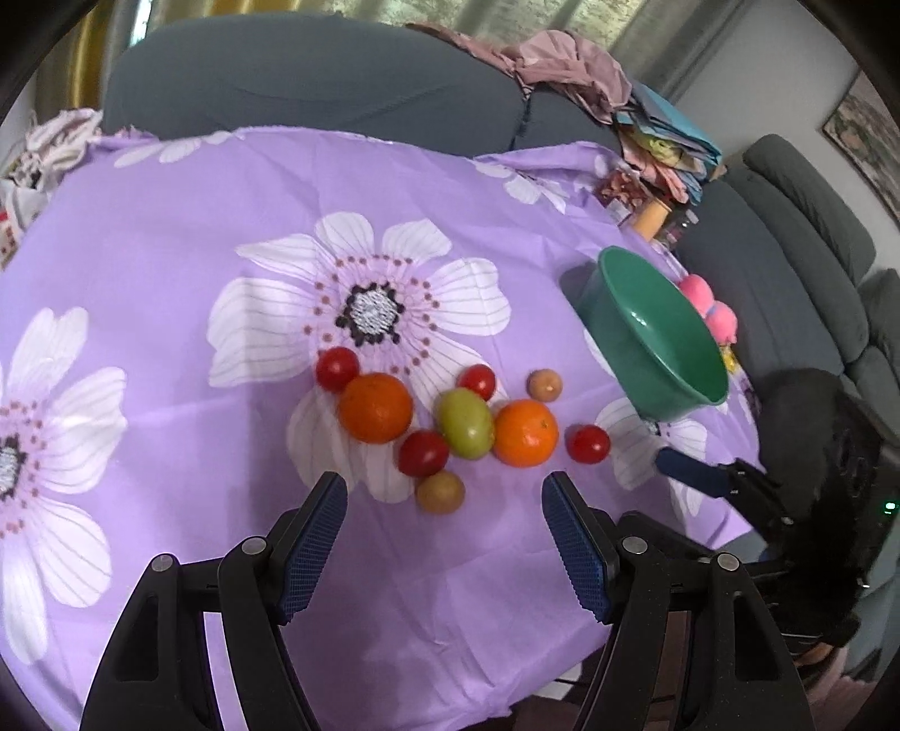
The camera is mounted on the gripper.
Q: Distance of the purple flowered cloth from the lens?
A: It's about 188 mm away.
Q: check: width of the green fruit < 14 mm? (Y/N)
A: N.
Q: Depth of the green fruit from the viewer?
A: Around 201 mm.
